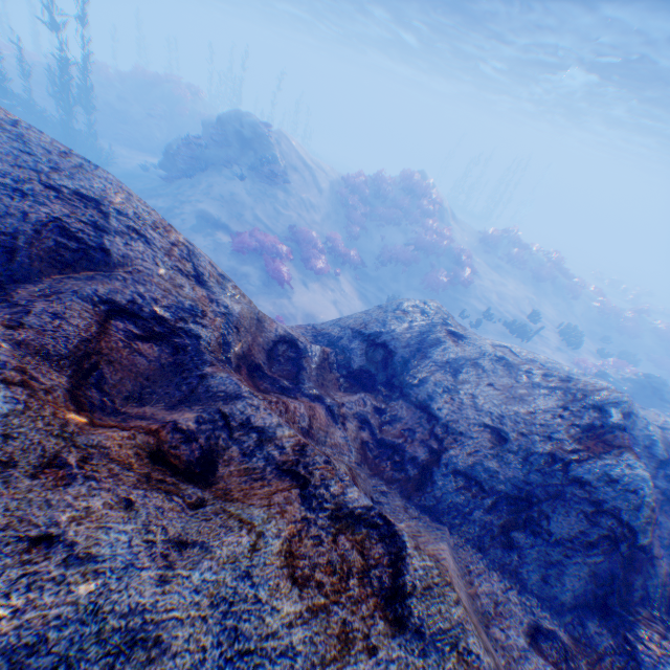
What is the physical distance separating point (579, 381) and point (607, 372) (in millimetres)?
10377

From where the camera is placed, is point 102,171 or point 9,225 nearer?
point 9,225

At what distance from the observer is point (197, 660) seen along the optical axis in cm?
141

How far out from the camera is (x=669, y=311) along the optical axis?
30.8m

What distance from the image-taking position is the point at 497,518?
12.8ft

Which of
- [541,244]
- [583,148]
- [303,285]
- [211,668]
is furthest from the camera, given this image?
[583,148]

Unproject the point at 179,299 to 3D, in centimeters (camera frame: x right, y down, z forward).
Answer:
(-160, -36, 344)

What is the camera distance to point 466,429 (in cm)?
492

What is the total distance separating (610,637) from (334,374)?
4.14 metres

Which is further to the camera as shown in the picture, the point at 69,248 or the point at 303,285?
the point at 303,285

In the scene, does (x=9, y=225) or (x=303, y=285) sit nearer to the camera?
(x=9, y=225)

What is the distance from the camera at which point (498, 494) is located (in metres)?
4.11

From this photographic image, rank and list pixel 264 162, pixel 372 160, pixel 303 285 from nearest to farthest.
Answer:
pixel 303 285
pixel 264 162
pixel 372 160

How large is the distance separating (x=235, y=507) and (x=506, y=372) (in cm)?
601

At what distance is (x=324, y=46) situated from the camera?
4884cm

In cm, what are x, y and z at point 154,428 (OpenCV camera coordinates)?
(-130, 68, 242)

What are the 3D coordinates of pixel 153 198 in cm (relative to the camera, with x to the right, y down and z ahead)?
(-812, -611, 1498)

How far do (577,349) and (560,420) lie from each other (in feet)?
55.5

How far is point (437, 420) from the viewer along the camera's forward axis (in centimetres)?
518

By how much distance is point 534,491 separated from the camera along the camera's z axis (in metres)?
4.03

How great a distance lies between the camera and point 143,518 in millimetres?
1814

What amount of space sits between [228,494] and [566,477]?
12.7 ft

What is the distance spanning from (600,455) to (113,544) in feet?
16.0
